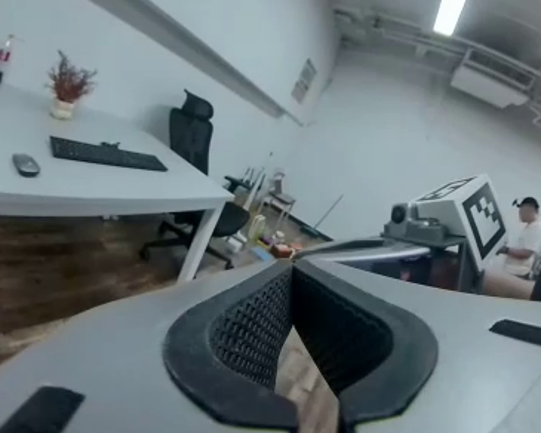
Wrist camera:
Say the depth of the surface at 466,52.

160.8 centimeters

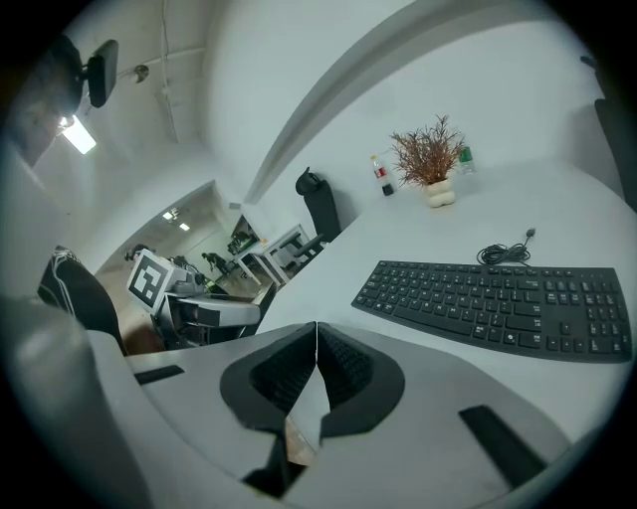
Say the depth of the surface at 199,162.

196.5 centimeters

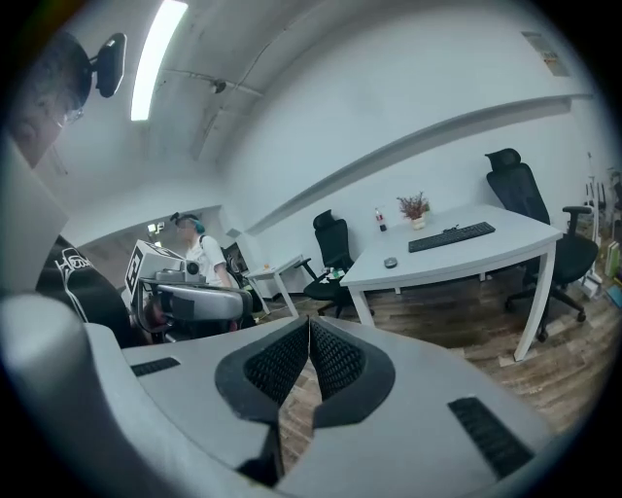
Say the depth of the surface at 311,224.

192.6 centimeters

